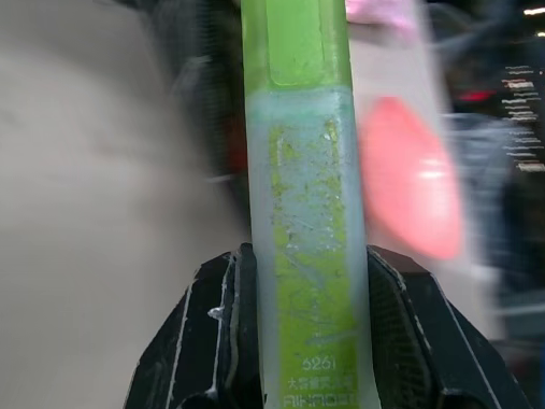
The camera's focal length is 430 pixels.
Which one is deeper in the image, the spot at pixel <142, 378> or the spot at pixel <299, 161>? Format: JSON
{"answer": "spot at pixel <299, 161>"}
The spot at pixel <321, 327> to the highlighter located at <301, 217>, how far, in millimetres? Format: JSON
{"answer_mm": 22}
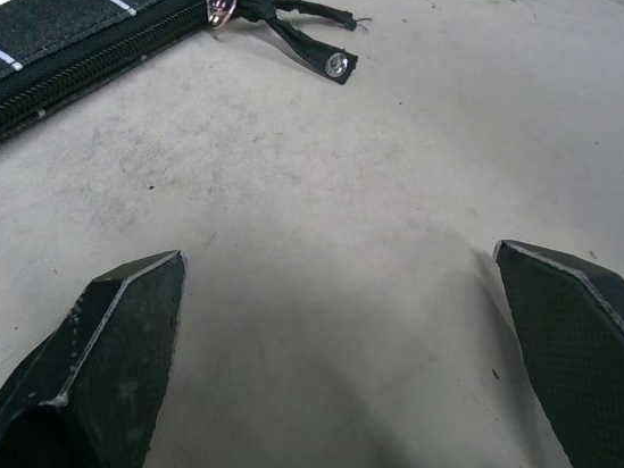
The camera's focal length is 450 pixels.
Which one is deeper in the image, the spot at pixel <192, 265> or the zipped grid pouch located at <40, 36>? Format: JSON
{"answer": "zipped grid pouch located at <40, 36>"}
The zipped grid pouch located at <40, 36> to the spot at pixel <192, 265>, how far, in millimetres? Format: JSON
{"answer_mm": 85}
